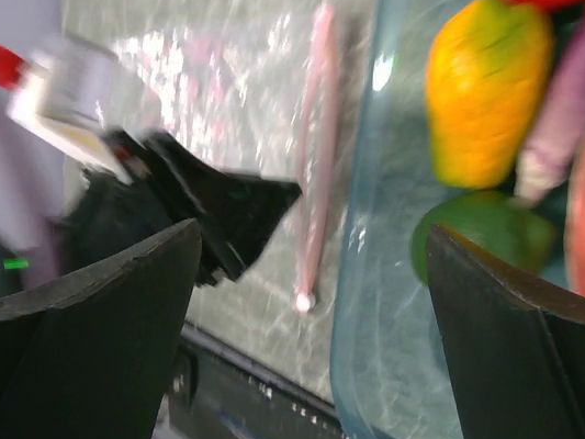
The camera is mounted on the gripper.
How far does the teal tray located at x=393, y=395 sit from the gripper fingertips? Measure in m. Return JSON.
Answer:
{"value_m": 0.258}
